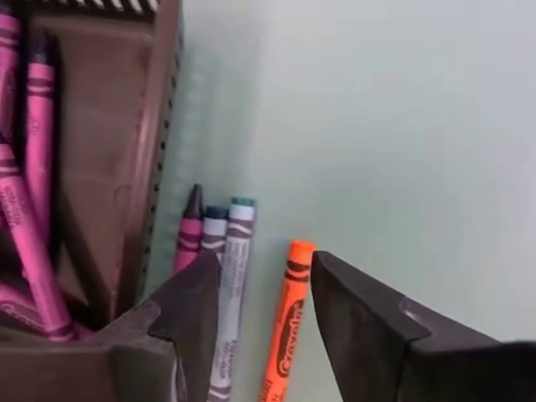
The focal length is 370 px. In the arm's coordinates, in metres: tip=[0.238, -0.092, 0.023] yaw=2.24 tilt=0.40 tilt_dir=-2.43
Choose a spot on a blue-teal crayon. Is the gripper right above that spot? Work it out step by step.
Blue-teal crayon: pixel (230, 280)
Going straight down, the gripper lands at: (260, 262)
Gap right in the image ~ -0.011 m
Gap up in the image ~ -0.006 m
Image right, in the arm's axes = (cos(yaw), sin(yaw)) = (cos(2.24), sin(2.24)) = (-0.620, 0.784)
Image up, in the arm's axes = (-sin(yaw), cos(yaw)) = (-0.784, -0.620)
Move = gap right * image right + gap up * image up = -0.011 * (-0.620, 0.784) + (-0.006) * (-0.784, -0.620) = (0.012, -0.005) m
Target = tip + move = (0.238, -0.092) + (0.012, -0.005) = (0.250, -0.097) m
Distance to move = sqrt(0.012**2 + (-0.005)**2) = 0.013 m
Lined up (within 0.02 m)? 0.013 < 0.02, so yes
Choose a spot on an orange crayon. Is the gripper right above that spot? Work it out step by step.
Orange crayon: pixel (283, 324)
Going straight down, the gripper lands at: (260, 262)
Gap right in the image ~ 0.007 m
Gap up in the image ~ -0.021 m
Image right, in the arm's axes = (cos(yaw), sin(yaw)) = (cos(2.24), sin(2.24)) = (-0.620, 0.784)
Image up, in the arm's axes = (-sin(yaw), cos(yaw)) = (-0.784, -0.620)
Move = gap right * image right + gap up * image up = 0.007 * (-0.620, 0.784) + (-0.021) * (-0.784, -0.620) = (0.012, 0.019) m
Target = tip + move = (0.238, -0.092) + (0.012, 0.019) = (0.250, -0.073) m
Distance to move = sqrt(0.012**2 + 0.019**2) = 0.022 m
Lined up (within 0.02 m)? 0.022 >= 0.02, so no
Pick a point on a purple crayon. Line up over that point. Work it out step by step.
Purple crayon: pixel (190, 230)
Going straight down, the gripper lands at: (260, 262)
Gap right in the image ~ -0.024 m
Gap up in the image ~ 0.011 m
Image right, in the arm's axes = (cos(yaw), sin(yaw)) = (cos(2.24), sin(2.24)) = (-0.620, 0.784)
Image up, in the arm's axes = (-sin(yaw), cos(yaw)) = (-0.784, -0.620)
Move = gap right * image right + gap up * image up = -0.024 * (-0.620, 0.784) + 0.011 * (-0.784, -0.620) = (0.006, -0.026) m
Target = tip + move = (0.238, -0.092) + (0.006, -0.026) = (0.244, -0.118) m
Distance to move = sqrt(0.006**2 + (-0.026)**2) = 0.027 m
Lined up before moving (within 0.02 m)? 0.027 >= 0.02, so no
